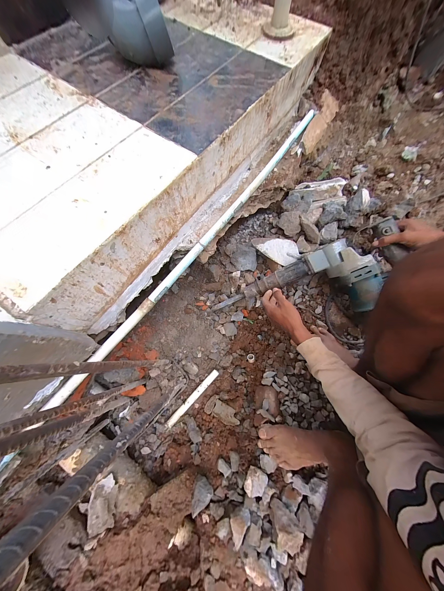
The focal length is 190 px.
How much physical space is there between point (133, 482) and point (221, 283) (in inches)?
23.02

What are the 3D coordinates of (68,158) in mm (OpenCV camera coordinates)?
(-300, -267, 365)

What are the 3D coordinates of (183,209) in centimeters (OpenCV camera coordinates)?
(-9.0, -19.8, 43.2)

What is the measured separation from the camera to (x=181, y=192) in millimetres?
393

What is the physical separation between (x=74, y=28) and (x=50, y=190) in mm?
591

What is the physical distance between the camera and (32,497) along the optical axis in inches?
15.47

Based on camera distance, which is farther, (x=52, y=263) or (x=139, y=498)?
(x=139, y=498)

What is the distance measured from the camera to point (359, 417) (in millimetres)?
307

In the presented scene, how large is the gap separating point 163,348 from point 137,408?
0.187 m

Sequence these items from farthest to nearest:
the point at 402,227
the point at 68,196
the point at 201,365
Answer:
the point at 201,365 > the point at 402,227 > the point at 68,196

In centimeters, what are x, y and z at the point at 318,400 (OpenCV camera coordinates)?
(27.8, 30.3, 53.8)

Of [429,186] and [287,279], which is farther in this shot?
[429,186]

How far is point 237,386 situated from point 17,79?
0.980m

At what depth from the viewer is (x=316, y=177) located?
0.777m

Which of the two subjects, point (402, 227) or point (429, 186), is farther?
point (429, 186)

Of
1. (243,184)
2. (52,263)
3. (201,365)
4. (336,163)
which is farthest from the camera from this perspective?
(336,163)

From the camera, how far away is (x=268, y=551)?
0.395 meters

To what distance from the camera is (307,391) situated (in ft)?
1.794

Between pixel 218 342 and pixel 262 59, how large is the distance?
833mm

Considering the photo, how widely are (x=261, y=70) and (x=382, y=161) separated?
63.4cm

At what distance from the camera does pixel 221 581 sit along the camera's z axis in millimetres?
378

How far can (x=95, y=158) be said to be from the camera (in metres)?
0.370

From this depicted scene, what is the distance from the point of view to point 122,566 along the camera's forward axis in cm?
37.2
